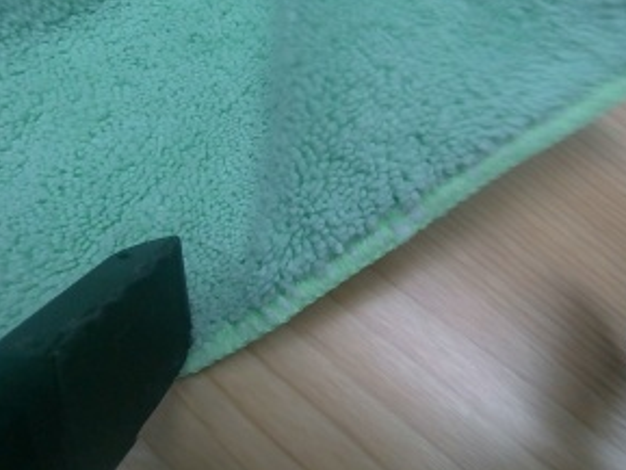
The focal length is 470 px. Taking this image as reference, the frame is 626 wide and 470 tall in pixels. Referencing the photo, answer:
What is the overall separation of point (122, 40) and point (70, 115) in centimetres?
2.4

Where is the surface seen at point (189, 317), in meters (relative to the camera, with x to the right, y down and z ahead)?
(-0.022, 0.015, 0.087)

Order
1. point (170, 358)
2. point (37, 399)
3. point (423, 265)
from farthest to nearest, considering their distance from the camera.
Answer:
point (423, 265) > point (170, 358) > point (37, 399)

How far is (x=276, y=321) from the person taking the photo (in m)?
0.091

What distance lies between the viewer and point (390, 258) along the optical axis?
104 mm

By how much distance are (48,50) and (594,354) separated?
142 mm

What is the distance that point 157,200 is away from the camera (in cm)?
10.0

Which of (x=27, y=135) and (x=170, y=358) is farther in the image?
(x=27, y=135)

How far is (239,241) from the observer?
0.095 meters

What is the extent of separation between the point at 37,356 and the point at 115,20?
0.310 feet

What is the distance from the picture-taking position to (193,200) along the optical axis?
0.100 metres

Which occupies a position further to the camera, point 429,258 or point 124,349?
point 429,258

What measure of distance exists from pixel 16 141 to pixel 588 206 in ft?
0.430

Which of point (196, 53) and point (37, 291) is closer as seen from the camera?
point (37, 291)

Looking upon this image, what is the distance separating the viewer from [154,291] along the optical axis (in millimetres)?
76

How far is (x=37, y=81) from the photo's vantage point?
0.374 feet

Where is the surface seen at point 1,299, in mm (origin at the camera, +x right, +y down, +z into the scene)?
(-57, 12, 95)

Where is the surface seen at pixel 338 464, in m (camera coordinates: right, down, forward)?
(0.005, 0.043, 0.089)

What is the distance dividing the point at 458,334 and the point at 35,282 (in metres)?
0.084

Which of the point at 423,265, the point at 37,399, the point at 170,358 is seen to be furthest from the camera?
the point at 423,265

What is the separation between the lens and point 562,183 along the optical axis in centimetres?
11.1

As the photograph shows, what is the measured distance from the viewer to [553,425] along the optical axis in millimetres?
89

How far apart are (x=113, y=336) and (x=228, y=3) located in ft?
0.300
